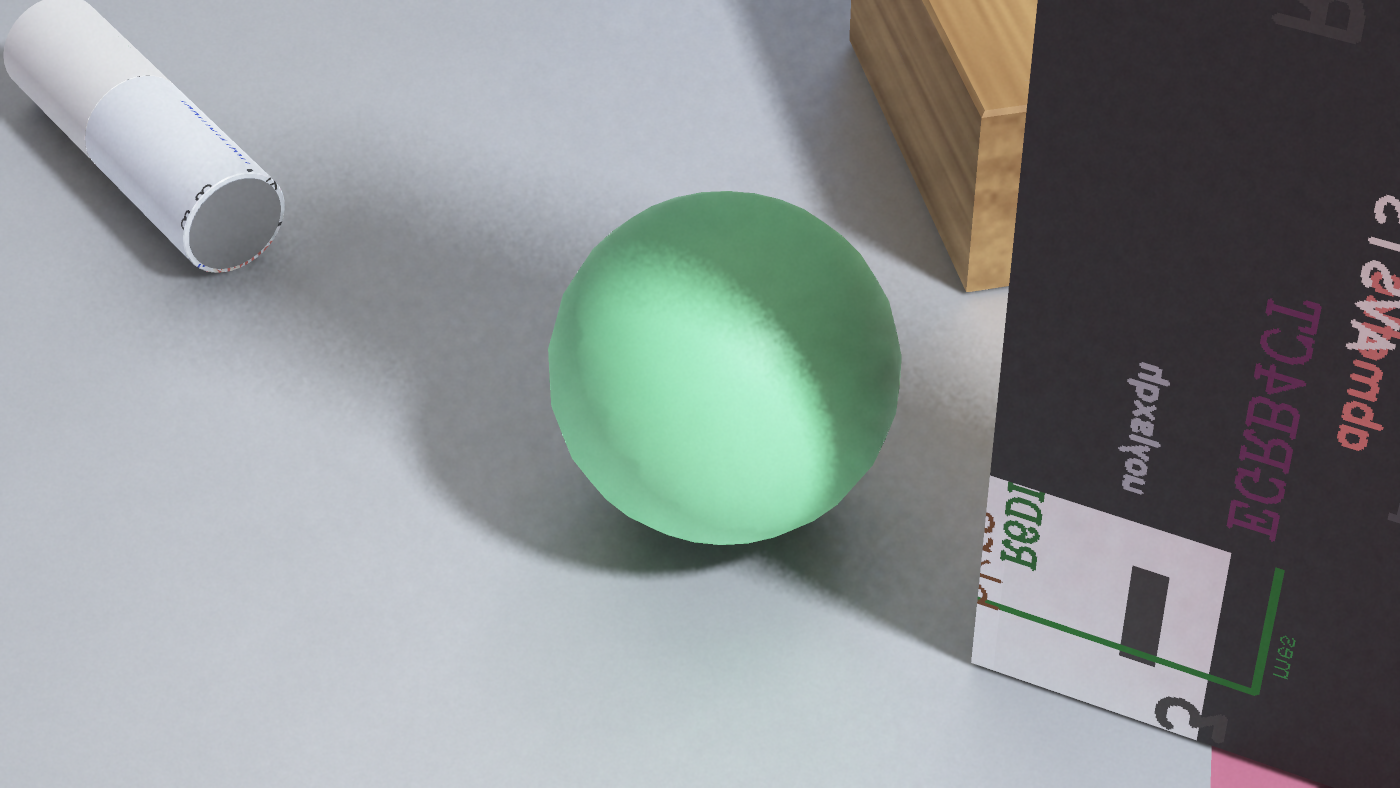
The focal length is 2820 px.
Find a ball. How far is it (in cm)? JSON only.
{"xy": [724, 367], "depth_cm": 42.6}
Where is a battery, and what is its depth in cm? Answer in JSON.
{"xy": [144, 134], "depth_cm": 51.3}
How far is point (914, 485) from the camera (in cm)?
47.5
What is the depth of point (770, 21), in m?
0.574
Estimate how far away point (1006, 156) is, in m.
0.491
